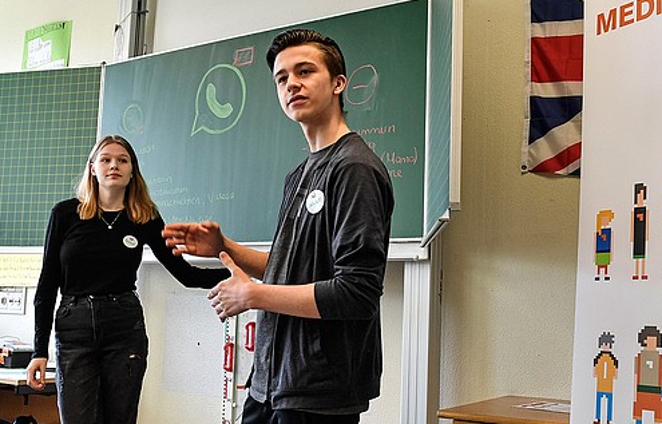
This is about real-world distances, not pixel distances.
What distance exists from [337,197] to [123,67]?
274 centimetres

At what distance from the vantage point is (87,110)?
4038 mm

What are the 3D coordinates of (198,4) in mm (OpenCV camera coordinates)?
(-638, -1002, 3810)

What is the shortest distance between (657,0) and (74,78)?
324cm

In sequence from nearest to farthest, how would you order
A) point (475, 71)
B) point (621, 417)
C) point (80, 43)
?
1. point (621, 417)
2. point (475, 71)
3. point (80, 43)

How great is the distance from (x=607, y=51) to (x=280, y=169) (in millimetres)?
1745

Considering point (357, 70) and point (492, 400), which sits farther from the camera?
point (357, 70)

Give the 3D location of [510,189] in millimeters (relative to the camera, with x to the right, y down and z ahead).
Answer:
(654, -83, 2739)

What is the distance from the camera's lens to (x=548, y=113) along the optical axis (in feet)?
8.15

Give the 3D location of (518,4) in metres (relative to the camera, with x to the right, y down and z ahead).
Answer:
(0.70, -0.77, 2.84)

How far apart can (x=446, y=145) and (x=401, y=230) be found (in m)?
0.70

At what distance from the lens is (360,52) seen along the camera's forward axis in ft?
9.92

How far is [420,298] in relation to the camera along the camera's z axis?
279cm

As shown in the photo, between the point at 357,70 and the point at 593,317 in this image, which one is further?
the point at 357,70

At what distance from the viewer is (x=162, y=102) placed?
3.71 m

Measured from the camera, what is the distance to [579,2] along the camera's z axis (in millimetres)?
2442

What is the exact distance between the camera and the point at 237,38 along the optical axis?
346 centimetres

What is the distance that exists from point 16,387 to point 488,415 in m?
2.39

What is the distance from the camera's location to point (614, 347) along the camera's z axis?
1543 millimetres

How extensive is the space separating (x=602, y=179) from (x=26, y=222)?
3288 mm

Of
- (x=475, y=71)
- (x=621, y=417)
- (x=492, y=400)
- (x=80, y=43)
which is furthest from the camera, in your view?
(x=80, y=43)

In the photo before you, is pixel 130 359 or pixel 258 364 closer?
pixel 258 364

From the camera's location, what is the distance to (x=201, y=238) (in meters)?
1.76
